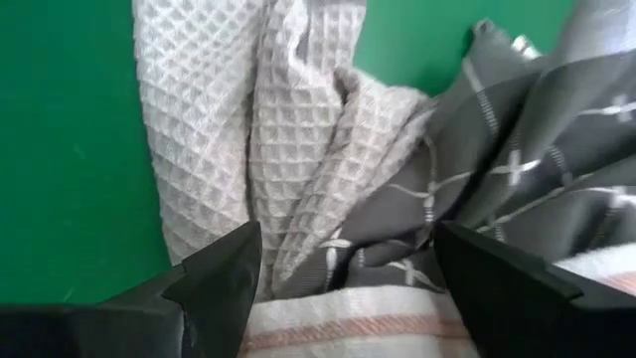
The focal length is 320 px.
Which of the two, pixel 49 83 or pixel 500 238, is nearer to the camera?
pixel 500 238

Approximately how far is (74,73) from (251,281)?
12.9cm

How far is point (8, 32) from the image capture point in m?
0.138

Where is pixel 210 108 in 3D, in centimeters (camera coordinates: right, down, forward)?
(-4.5, -2.8, 12.8)

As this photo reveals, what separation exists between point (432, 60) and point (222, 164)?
0.132m

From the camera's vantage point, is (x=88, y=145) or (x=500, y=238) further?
(x=88, y=145)

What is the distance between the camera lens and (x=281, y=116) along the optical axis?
127 mm

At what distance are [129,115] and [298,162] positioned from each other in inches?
3.30

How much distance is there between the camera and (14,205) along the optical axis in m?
0.135

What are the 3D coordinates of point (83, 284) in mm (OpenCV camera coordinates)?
(-104, 46, 139)

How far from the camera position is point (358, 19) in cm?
15.6

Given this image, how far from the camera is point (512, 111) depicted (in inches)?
4.55

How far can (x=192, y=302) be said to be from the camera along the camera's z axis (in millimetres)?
60

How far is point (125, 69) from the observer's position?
14.7 centimetres

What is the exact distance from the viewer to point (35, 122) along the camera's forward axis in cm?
13.8

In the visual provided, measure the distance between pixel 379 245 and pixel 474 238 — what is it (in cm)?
3.3

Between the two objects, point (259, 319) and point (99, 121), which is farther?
point (99, 121)
